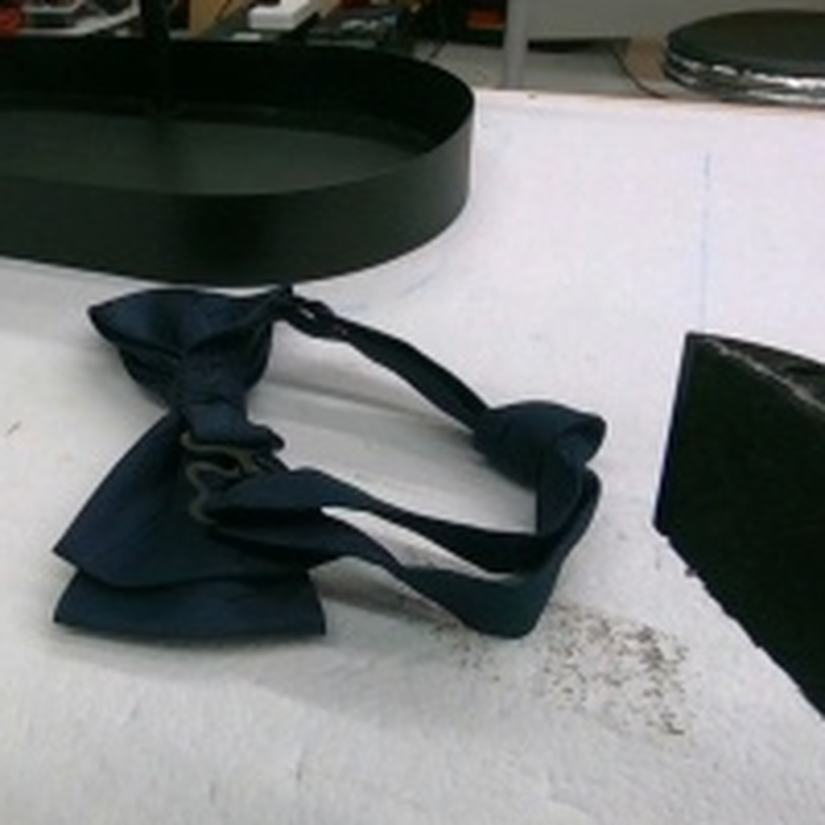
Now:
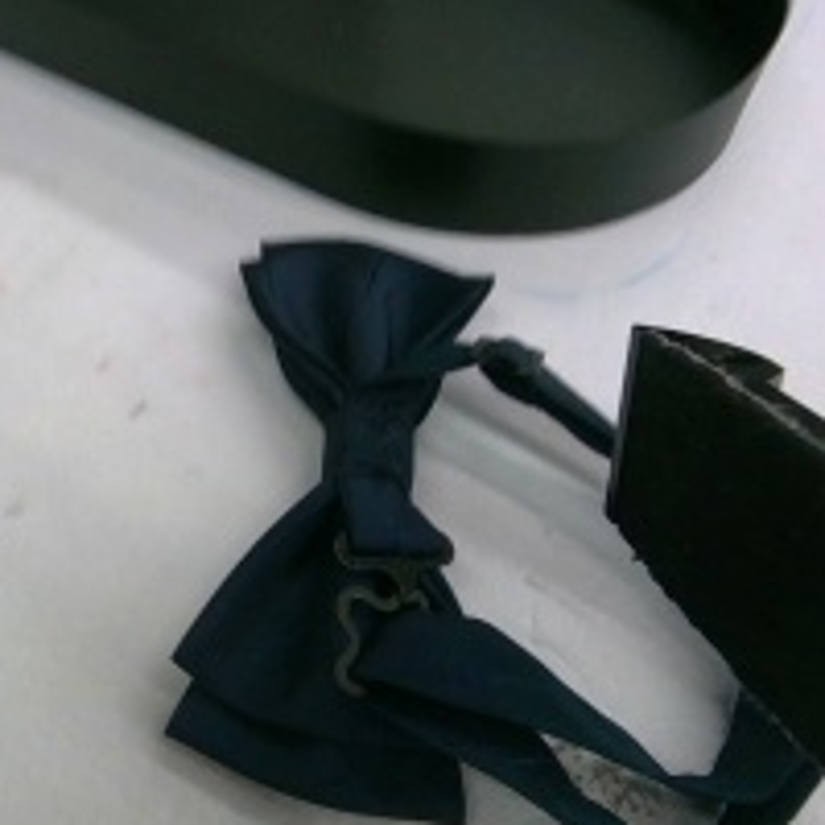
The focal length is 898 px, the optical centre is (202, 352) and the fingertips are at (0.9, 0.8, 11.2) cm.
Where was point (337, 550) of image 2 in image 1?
[183, 443]
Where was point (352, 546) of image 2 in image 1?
[195, 438]
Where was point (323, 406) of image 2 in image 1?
[165, 381]
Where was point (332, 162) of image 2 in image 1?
[157, 245]
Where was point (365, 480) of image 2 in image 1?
[201, 404]
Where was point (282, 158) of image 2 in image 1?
[120, 260]
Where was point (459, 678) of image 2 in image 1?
[290, 491]
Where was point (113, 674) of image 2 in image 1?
[1, 600]
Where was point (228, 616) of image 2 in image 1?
[100, 514]
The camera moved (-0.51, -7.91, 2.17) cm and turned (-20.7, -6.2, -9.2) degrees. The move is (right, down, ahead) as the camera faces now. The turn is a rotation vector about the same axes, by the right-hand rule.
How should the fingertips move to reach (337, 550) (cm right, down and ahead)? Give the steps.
Same point in image 1: (183, 443)
Lens distortion: small
Without the rotation = (183, 443) rotated by (20.7, 6.2, 9.2) degrees = (294, 117)
Disparity in y = 117 - 550 = -433 px
Pixels from centre = 117 - 352 = -235 px
Depth = (focal length · move down - pixels from centre · move ahead) / disparity = (898 · (-7.91) - (-235) · 2.17) / (-433) = (-7103.18 - (-509.95)) / (-433) = -6593.23 / (-433) = 15.2 cm
Right of the camera = (x - centre x) · depth / focal length = (337 - 202) · 15.2 / 898 = 2.3 cm
Down from the camera = (y - centre y) · depth / focal length = (550 - 352) · 15.2 / 898 = 3.4 cm
Offset = (right, down, depth) - fingertips = (2.3, 3.4, 15.2) - (0.9, 0.8, 11.2) = (1.4, 2.6, 4.0) cm
Is that point where the fingertips would close? no
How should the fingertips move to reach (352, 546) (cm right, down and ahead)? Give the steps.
Same point in image 1: (195, 438)
Lens distortion: small
Without the rotation = (195, 438) rotated by (20.7, 6.2, 9.2) degrees = (307, 114)
Disparity in y = 114 - 546 = -432 px
Pixels from centre = 114 - 352 = -238 px
Depth = (focal length · move down - pixels from centre · move ahead) / disparity = (898 · (-7.91) - (-238) · 2.17) / (-432) = (-7103.18 - (-516.46)) / (-432) = -6586.72 / (-432) = 15.2 cm
Right of the camera = (x - centre x) · depth / focal length = (352 - 202) · 15.2 / 898 = 2.5 cm
Down from the camera = (y - centre y) · depth / focal length = (546 - 352) · 15.2 / 898 = 3.3 cm
Offset = (right, down, depth) - fingertips = (2.5, 3.3, 15.2) - (0.9, 0.8, 11.2) = (1.6, 2.5, 4.0) cm
Is that point where the fingertips would close? no
